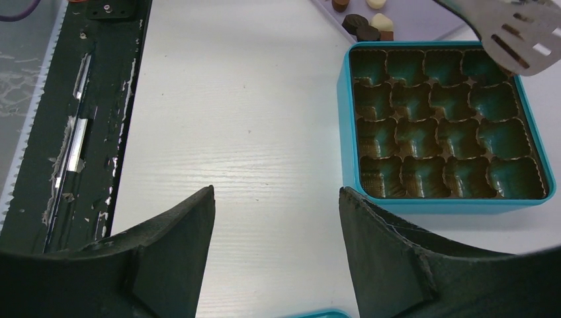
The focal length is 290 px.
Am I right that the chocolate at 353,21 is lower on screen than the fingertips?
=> No.
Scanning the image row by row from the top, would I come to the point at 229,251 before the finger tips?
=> No.
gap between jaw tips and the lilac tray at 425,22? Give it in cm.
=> About 38.3 centimetres straight-line.
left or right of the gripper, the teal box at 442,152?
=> Right.
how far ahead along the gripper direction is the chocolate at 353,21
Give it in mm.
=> 305 millimetres along the approach axis.
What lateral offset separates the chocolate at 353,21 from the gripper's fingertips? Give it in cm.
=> 10.2 centimetres to the right, roughly.
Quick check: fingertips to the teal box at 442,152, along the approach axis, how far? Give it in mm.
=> Approximately 107 millimetres.
